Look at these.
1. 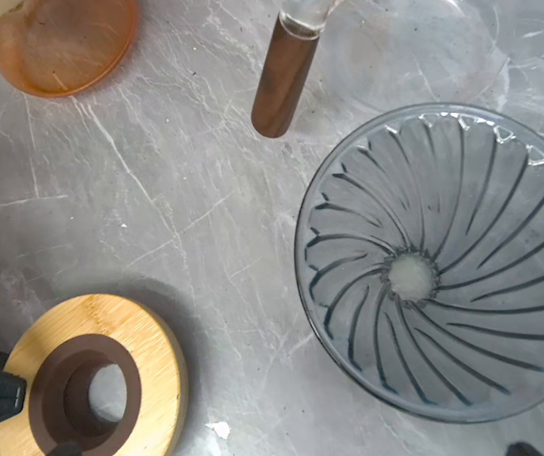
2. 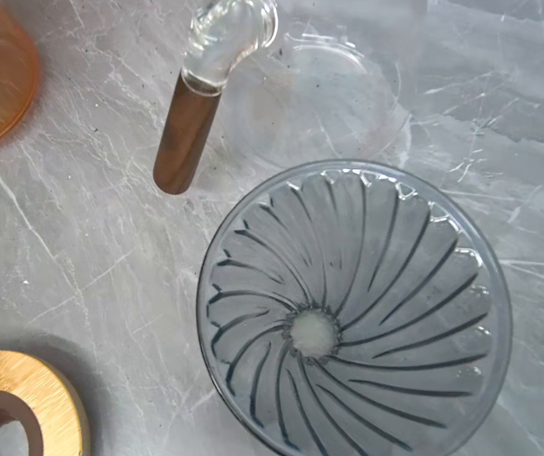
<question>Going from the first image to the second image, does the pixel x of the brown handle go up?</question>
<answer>no</answer>
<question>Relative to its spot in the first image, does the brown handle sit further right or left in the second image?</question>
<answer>left</answer>
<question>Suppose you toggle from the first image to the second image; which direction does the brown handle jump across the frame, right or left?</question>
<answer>left</answer>
